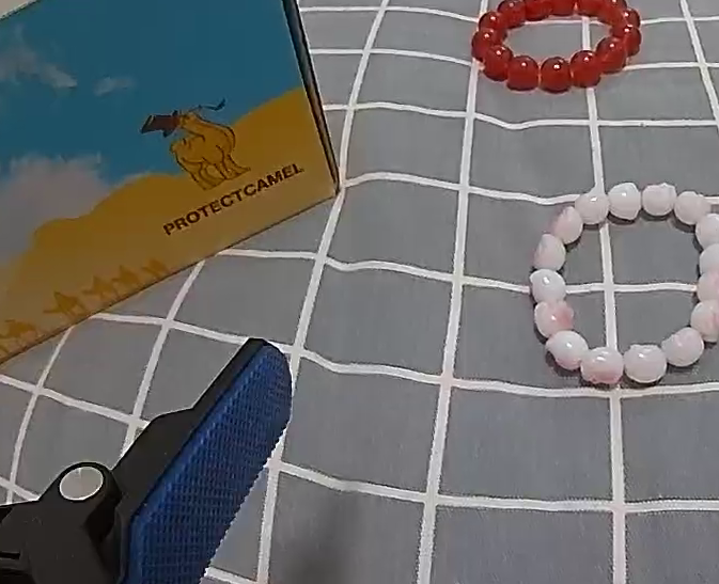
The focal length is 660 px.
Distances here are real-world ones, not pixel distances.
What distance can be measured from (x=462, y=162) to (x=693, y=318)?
0.342 feet

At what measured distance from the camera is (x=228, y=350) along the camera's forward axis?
8.35 inches

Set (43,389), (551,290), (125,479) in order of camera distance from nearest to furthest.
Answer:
(125,479), (551,290), (43,389)

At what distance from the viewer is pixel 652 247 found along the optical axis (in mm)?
200

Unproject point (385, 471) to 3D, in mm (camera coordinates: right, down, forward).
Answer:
(5, 51, 182)

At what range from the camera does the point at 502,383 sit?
18.9cm

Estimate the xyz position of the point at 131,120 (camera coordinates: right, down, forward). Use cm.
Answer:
(-7.1, -4.7, 18.6)

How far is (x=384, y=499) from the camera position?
178mm

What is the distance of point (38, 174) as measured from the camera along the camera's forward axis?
0.186 m

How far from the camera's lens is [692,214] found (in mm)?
197

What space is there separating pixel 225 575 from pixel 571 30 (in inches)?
10.28

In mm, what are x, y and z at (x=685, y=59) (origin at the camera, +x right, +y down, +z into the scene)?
(136, -98, 241)

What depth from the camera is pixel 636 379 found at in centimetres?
17.4

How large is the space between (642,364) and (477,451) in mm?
53

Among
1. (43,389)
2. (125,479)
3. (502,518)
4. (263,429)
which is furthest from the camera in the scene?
(43,389)

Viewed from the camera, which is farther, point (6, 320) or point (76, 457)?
point (6, 320)

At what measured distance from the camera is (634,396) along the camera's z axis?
0.174 m

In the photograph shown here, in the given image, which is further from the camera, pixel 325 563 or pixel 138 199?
pixel 138 199

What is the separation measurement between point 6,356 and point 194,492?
0.602 feet

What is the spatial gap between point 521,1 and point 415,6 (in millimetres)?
53

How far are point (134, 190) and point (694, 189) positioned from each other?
19.2 centimetres

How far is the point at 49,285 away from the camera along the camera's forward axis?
8.61 inches
